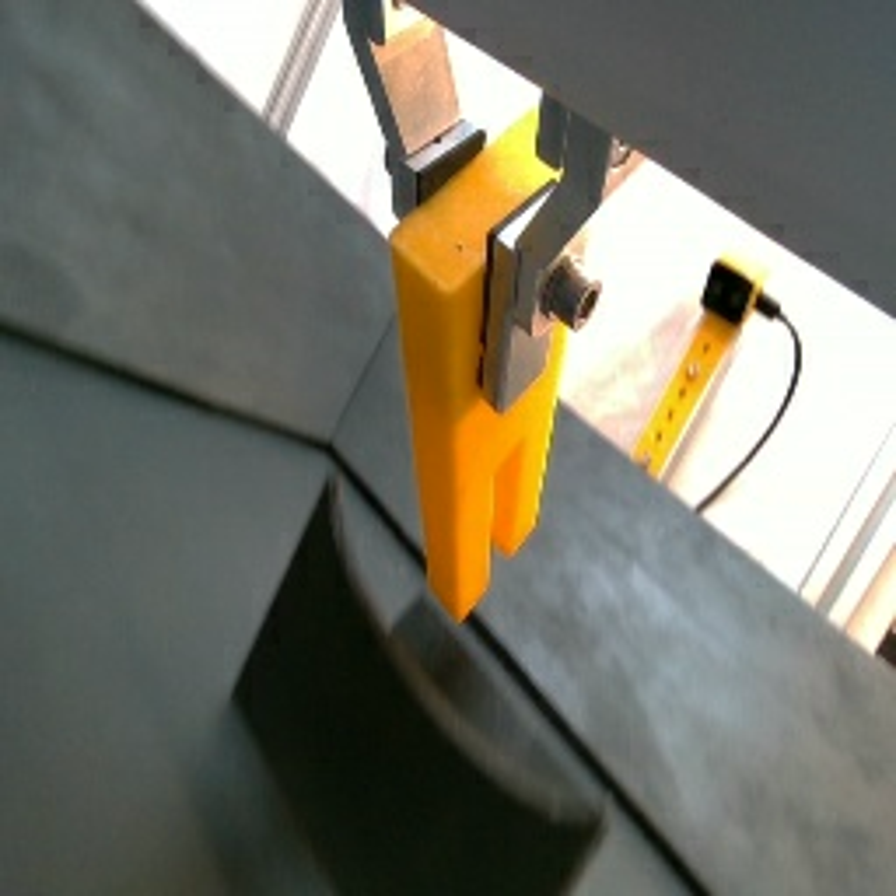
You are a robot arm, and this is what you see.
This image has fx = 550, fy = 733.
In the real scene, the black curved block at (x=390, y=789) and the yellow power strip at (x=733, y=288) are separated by 0.481m, point to point.
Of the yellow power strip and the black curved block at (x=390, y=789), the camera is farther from the yellow power strip.
